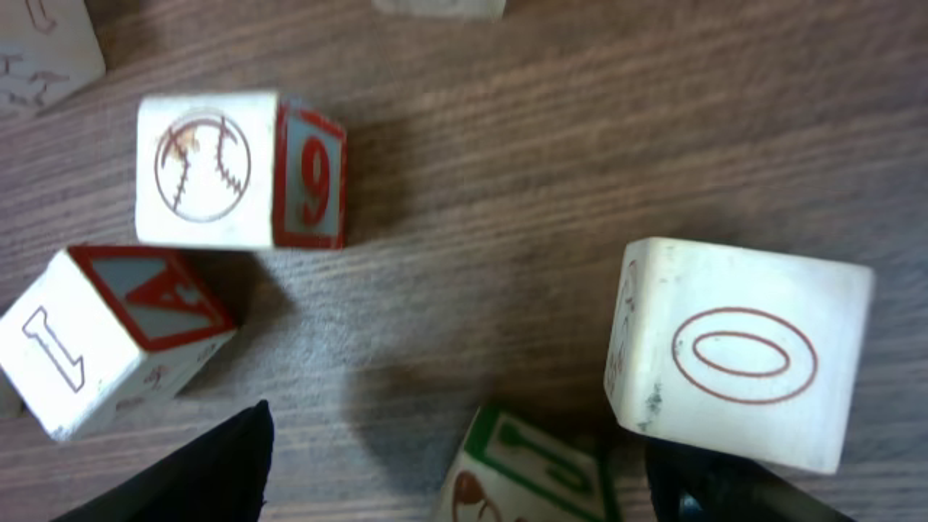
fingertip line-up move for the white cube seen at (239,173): 41 mm left, 50 mm up
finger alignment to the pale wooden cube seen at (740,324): 42 mm right, 34 mm up
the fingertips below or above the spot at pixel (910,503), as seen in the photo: above
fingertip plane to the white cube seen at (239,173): 14 mm
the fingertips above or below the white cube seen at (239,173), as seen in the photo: below
